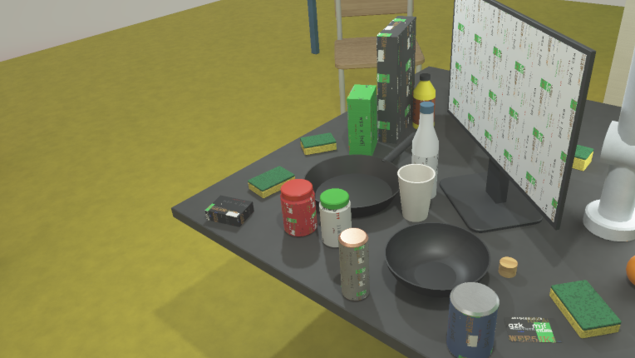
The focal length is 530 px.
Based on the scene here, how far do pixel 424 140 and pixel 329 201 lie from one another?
27.2 cm

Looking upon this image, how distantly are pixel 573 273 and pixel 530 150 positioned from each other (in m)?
0.250

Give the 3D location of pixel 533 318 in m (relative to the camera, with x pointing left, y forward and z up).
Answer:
(-0.374, 0.917, -0.242)

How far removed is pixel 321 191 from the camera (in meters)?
1.307

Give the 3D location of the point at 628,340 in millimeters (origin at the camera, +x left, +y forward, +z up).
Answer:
(-510, 862, -265)

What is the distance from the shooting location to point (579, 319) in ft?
2.877

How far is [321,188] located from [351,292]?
0.395 meters

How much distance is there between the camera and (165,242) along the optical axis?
2.221 m

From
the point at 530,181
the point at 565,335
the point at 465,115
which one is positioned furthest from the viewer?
the point at 465,115

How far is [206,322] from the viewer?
5.973 feet

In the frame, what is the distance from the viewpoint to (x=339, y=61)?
8.570ft

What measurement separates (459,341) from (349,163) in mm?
624

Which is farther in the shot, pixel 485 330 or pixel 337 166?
pixel 337 166

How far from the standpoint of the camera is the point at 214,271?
2.042 m

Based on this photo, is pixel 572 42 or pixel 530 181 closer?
pixel 572 42

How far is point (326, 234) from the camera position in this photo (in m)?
1.106

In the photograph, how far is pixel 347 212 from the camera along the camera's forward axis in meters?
1.083
